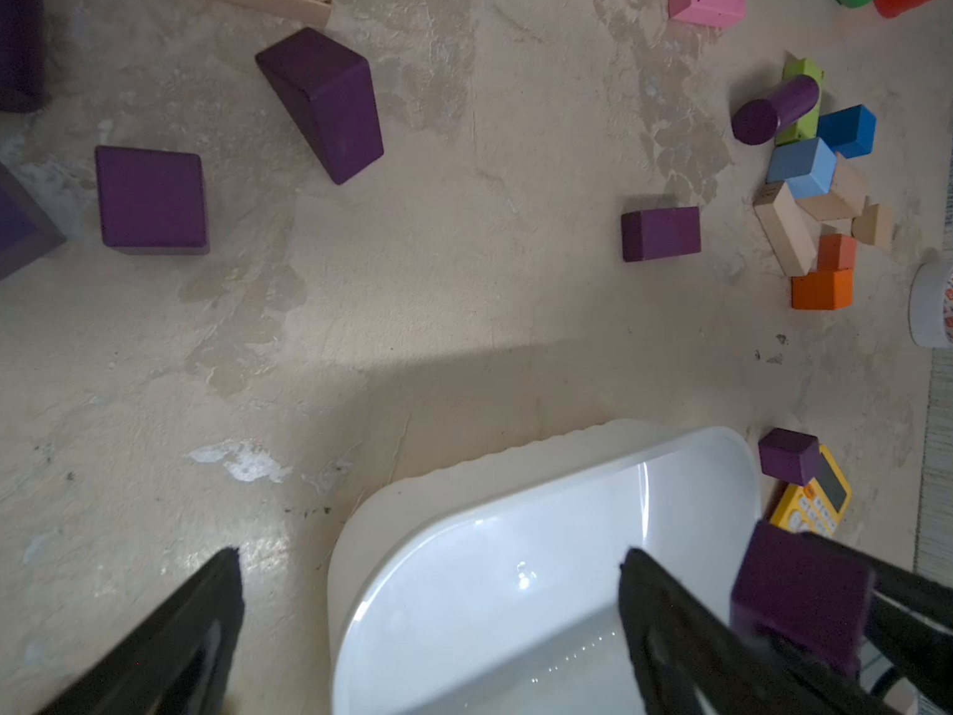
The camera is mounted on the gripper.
Tell me which is closer to the gripper: the purple wedge or the small purple cube.
A) the purple wedge
B) the small purple cube

A

